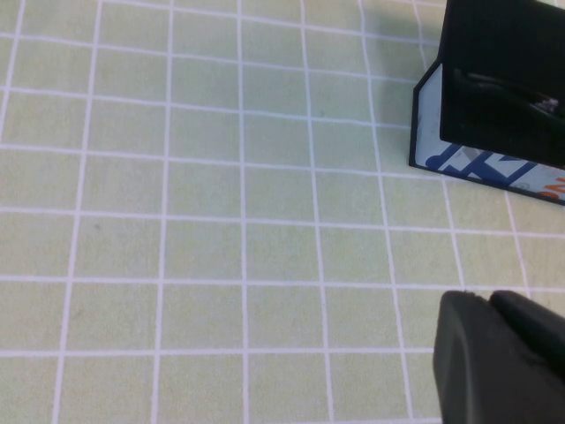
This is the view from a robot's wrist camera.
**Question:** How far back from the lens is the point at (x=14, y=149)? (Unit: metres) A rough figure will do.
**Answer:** The point at (x=14, y=149) sits about 0.32 metres away.

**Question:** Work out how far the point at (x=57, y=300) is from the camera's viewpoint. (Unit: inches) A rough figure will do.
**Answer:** 11 inches, roughly.

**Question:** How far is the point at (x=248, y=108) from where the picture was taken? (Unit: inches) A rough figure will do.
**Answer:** Looks like 14 inches.

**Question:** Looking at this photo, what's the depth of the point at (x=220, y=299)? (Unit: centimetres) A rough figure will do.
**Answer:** Somewhere near 31 centimetres.

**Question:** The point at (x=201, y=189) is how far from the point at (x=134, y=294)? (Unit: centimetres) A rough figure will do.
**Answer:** Roughly 8 centimetres.

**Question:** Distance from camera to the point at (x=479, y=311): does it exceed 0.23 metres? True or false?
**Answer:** False.

